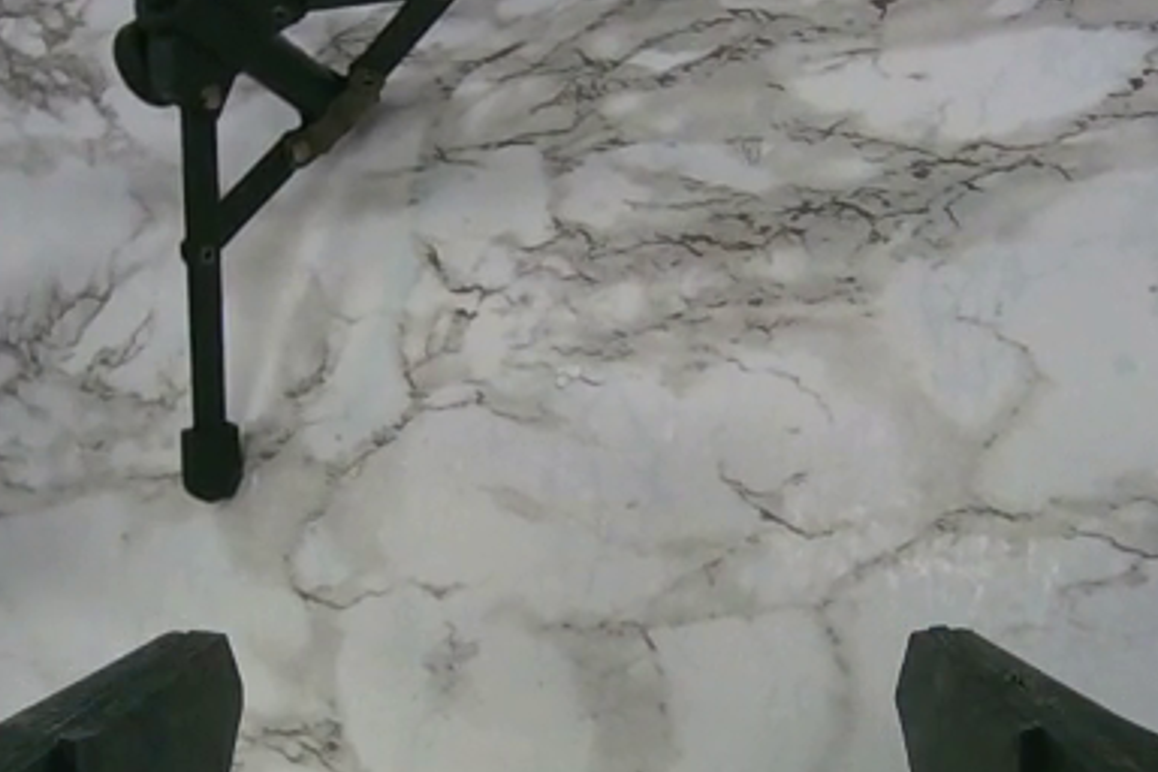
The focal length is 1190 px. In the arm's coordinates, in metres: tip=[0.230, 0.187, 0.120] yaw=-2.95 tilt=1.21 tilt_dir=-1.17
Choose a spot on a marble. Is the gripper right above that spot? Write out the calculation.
Marble: at (1050, 260)
Spot straight below the gripper: (840, 731)
Offset right in the picture: about 0.051 m
Offset up in the picture: about 0.091 m
Picture right, in the arm's axes = (cos(yaw), sin(yaw)) = (cos(-2.95), sin(-2.95)) = (-0.982, -0.190)
Picture up, in the arm's axes = (-sin(yaw), cos(yaw)) = (0.190, -0.982)
Move = offset right * picture right + offset up * picture up = 0.051 * (-0.982, -0.190) + 0.091 * (0.190, -0.982) = (-0.033, -0.099) m
New position = tip + move = (0.230, 0.187) + (-0.033, -0.099) = (0.197, 0.088) m
Distance to move = sqrt((-0.033)^2 + (-0.099)^2) = 0.104 m
Lined up (within 0.02 m)? 0.104 >= 0.02, so no
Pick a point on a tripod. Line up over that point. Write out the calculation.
Tripod: at (221, 4)
Spot straight below the gripper: (840, 731)
Offset right in the picture: about -0.117 m
Offset up in the picture: about 0.172 m
Picture right, in the arm's axes = (cos(yaw), sin(yaw)) = (cos(-2.95), sin(-2.95)) = (-0.982, -0.190)
Picture up, in the arm's axes = (-sin(yaw), cos(yaw)) = (0.190, -0.982)
Move = offset right * picture right + offset up * picture up = -0.117 * (-0.982, -0.190) + 0.172 * (0.190, -0.982) = (0.148, -0.147) m
New position = tip + move = (0.230, 0.187) + (0.148, -0.147) = (0.378, 0.040) m
Distance to move = sqrt(0.148^2 + (-0.147)^2) = 0.209 m
Lined up already (within 0.02 m)? 0.209 >= 0.02, so no
